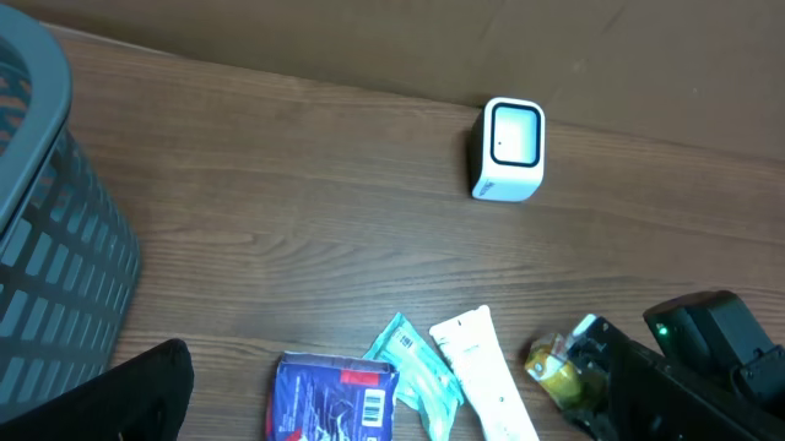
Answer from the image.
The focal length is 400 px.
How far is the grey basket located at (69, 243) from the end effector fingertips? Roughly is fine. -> 29 cm
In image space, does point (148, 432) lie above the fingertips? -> no
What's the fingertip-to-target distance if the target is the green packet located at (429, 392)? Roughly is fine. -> 37 cm
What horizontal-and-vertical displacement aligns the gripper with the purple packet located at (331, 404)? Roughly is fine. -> left by 6 cm, down by 25 cm
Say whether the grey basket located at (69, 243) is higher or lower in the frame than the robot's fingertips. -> higher
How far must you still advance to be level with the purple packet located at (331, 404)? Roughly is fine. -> 19 cm
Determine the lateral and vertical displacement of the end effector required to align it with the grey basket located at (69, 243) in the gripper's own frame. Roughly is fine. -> left by 23 cm, down by 6 cm
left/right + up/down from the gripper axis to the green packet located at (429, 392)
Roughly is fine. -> right by 4 cm, down by 29 cm
